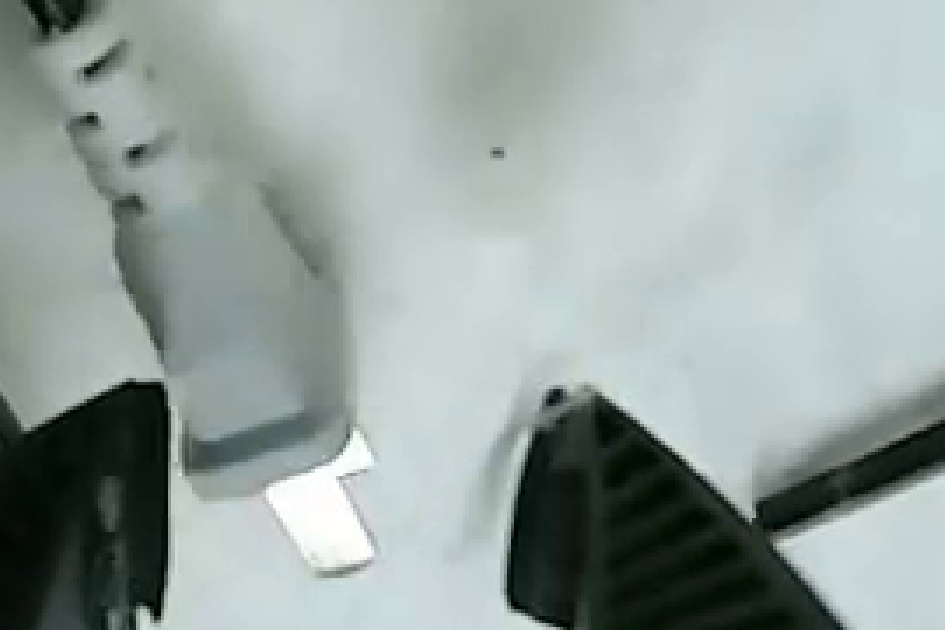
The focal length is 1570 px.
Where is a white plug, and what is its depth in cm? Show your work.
Location: (243, 323)
Opposite edges: (140, 314), (301, 256)
Span in the image = √((301 - 140)² + (314 - 256)²) = 171 px
Physical span ≈ 1.4 cm
Depth = focal length · physical span / span in the image = 1570 · 1.4 / 171 = 12.9 cm
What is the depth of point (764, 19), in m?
0.125
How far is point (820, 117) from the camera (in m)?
0.129
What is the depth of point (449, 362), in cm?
14.6
